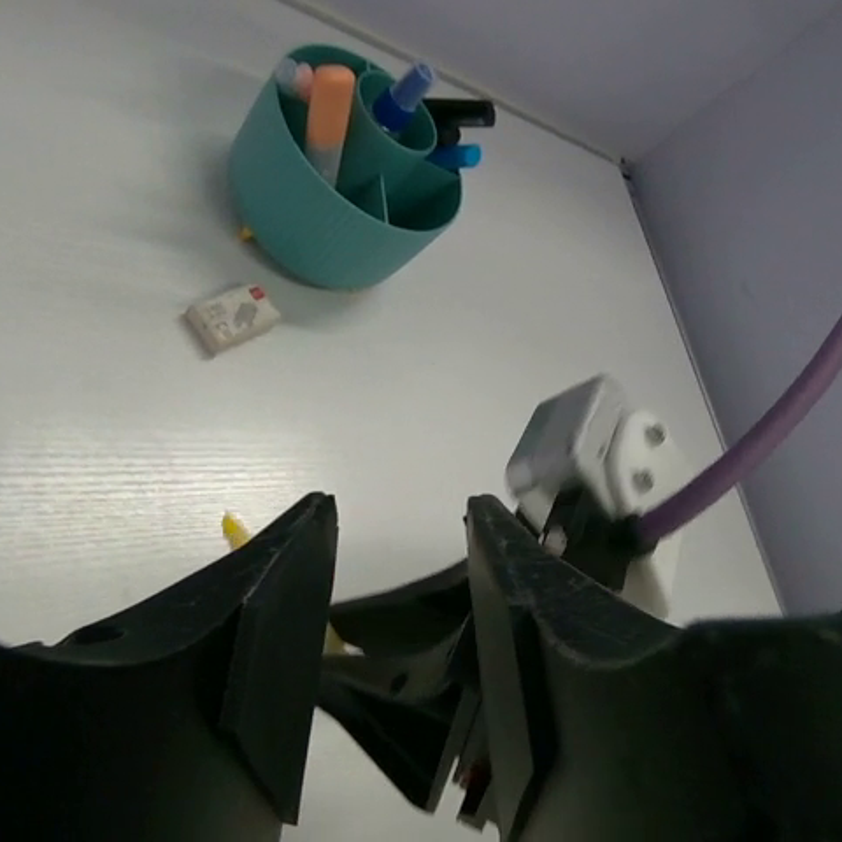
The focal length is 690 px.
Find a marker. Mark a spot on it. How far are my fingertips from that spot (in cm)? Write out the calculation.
Where the fingertips would meet: at (397, 505), depth ≈ 14.9 cm
Marker: at (332, 95), depth ≈ 37.6 cm
Ahead = object depth − fingertip depth = 37.6 − 14.9 = 22.7 cm
Right of the fingertips ≈ -4.5 cm
Down from the fingertips ≈ -20.1 cm
Total distance = √(ahead² + right² + down²) = √(22.7² + (-4.5)² + (-20.1)²) = 30.7 cm
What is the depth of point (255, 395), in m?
0.426
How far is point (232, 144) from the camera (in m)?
0.455
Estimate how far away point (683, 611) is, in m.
0.618
